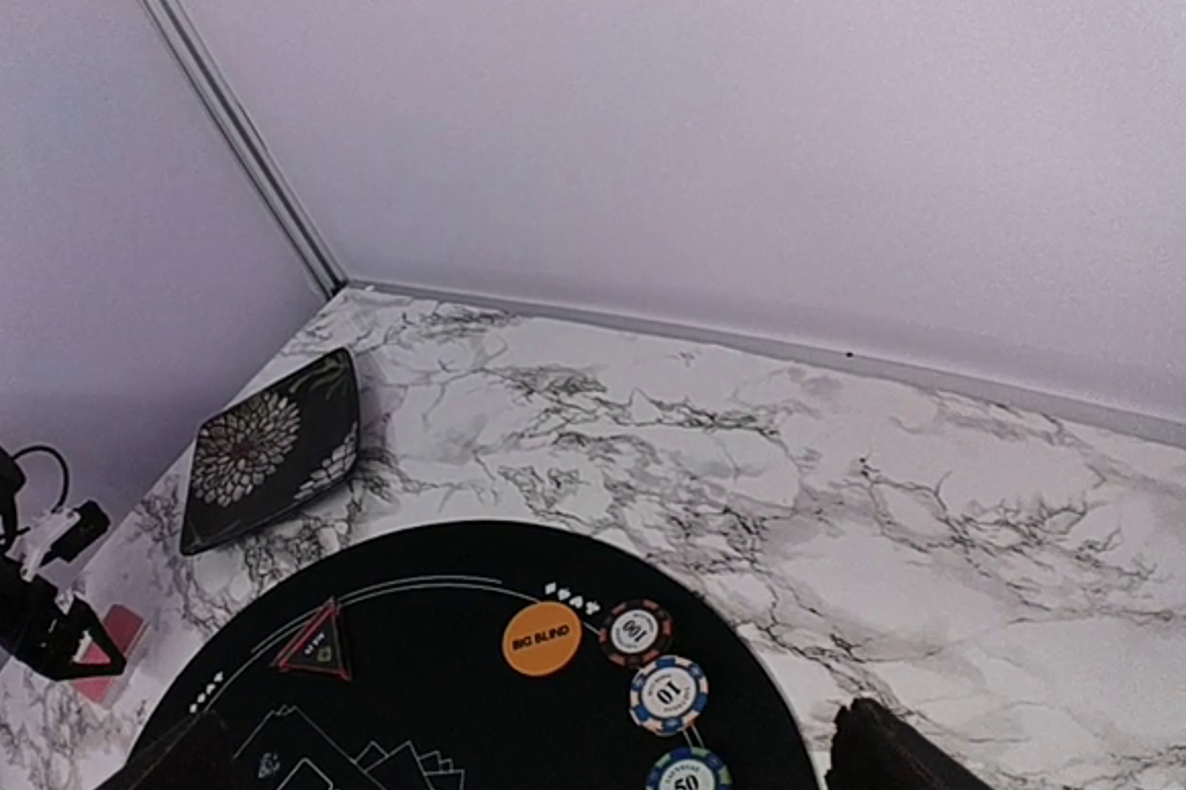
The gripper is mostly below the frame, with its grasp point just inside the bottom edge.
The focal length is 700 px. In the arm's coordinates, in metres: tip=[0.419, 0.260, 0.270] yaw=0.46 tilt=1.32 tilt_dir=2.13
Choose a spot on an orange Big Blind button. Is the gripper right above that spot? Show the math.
Orange Big Blind button: pixel (541, 637)
Where the gripper would land: below the picture
Gap right in the picture ≈ -0.086 m
Gap up in the picture ≈ 0.172 m
Picture right, in the arm's axes = (cos(yaw), sin(yaw)) = (cos(0.46), sin(0.46)) = (0.896, 0.444)
Picture up, in the arm's axes = (-sin(yaw), cos(yaw)) = (-0.444, 0.896)
Move = gap right * picture right + gap up * picture up = -0.086 * (0.896, 0.444) + 0.172 * (-0.444, 0.896) = (-0.153, 0.116) m
New position = tip + move = (0.419, 0.260) + (-0.153, 0.116) = (0.266, 0.376) m
Distance to move = sqrt((-0.153)^2 + 0.116^2) = 0.192 m
Lined up (within 0.02 m)? 0.192 >= 0.02, so no
